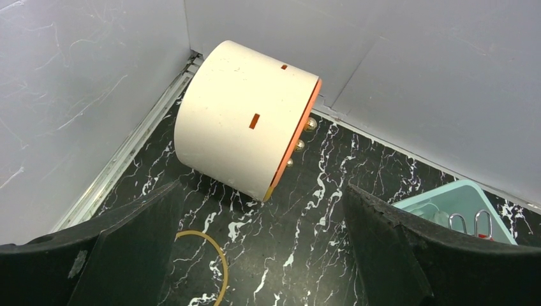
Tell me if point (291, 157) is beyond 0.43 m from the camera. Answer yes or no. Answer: yes
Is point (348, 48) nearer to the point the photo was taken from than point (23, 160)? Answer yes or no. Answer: no
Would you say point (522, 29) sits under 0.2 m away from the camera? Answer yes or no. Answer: no
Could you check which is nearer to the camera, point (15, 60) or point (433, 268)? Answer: point (433, 268)
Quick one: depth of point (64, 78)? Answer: roughly 0.399 m
